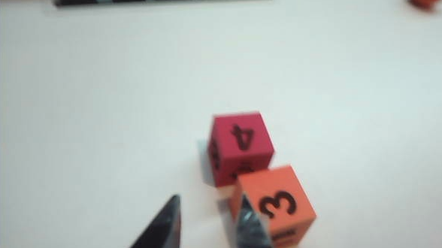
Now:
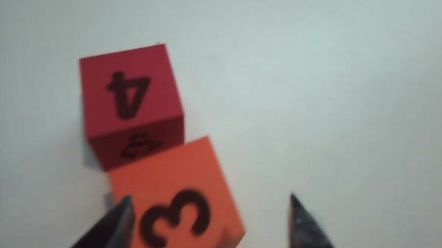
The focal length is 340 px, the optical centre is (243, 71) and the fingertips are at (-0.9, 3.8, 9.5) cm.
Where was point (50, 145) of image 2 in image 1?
[181, 167]
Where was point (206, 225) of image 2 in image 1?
[294, 209]
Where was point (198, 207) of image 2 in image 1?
[289, 200]
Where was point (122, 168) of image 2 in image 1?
[244, 175]
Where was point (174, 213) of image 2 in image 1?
[276, 201]
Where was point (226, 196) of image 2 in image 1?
[304, 196]
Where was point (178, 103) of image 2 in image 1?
[271, 145]
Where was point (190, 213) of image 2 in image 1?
[284, 202]
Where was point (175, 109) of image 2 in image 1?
[269, 148]
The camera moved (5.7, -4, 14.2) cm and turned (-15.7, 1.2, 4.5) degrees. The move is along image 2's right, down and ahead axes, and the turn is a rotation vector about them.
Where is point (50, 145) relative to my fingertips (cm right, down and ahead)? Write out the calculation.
Same point in image 1: (181, 167)
Lens distortion: small
With the camera's turn undone = (181, 167) rotated by (15.7, -1.2, -4.5) degrees = (180, 76)
Shift in x = 180 − 50 = 130 px
Pixels from centre = 180 − 243 = -63 px
Depth = (focal length × move right − pixels from centre × move ahead) / shift = (340 × 5.7 − (-63) × 14.2) / 130 = (1938 − (-894.6)) / 130 = 2832.6 / 130 = 21.8 cm
Right of the camera = (x − centre x) × depth / focal length = (50 − 243) × 21.8 / 340 = -12.4 cm
Down from the camera = (y − centre y) × depth / focal length = (145 − 71) × 21.8 / 340 = 4.7 cm
Offset = (right, down, depth) − fingertips = (-12.4, 4.7, 21.8) − (-0.9, 3.8, 9.5) = (-11.5, 0.9, 12.3) cm
Would closing now pinch that exact spot? no
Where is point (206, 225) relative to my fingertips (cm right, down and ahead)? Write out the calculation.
Same point in image 1: (294, 209)
Lens distortion: small
With the camera's turn undone = (294, 209) rotated by (15.7, -1.2, -4.5) degrees = (290, 105)
Shift in y = 105 − 225 = -120 px
Pixels from centre = 105 − 71 = 34 px
Depth = (focal length × move down − pixels from centre × move ahead) / shift = (340 × (-4) − 34 × 14.2) / (-120) = (-1360 − 482.8) / (-120) = -1842.8 / (-120) = 15.4 cm
Right of the camera = (x − centre x) × depth / focal length = (206 − 243) × 15.4 / 340 = -1.7 cm
Down from the camera = (y − centre y) × depth / focal length = (225 − 71) × 15.4 / 340 = 7.0 cm
Offset = (right, down, depth) − fingertips = (-1.7, 7.0, 15.4) − (-0.9, 3.8, 9.5) = (-0.8, 3.2, 5.9) cm
Would closing now pinch that exact spot? no
